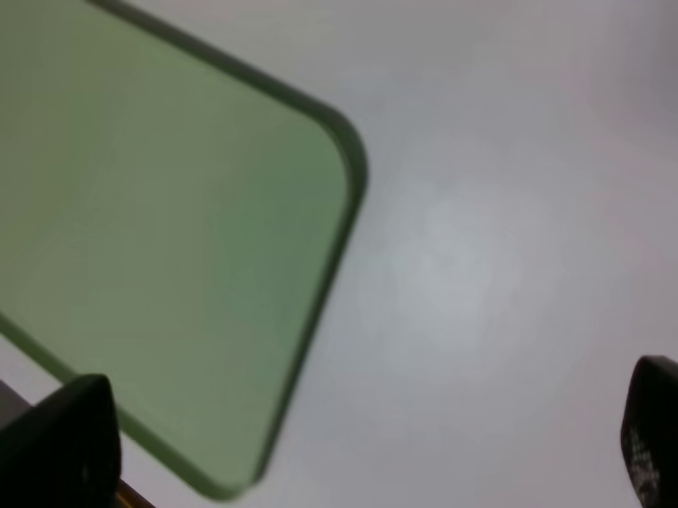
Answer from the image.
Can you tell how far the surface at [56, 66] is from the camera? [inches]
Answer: 17.9 inches
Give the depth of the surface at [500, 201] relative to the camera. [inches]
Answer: 12.4 inches
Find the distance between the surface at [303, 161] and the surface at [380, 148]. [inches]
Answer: 1.9 inches
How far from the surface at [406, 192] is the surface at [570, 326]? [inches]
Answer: 4.1 inches
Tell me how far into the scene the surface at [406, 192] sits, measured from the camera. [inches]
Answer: 13.4 inches
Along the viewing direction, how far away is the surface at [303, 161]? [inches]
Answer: 14.3 inches
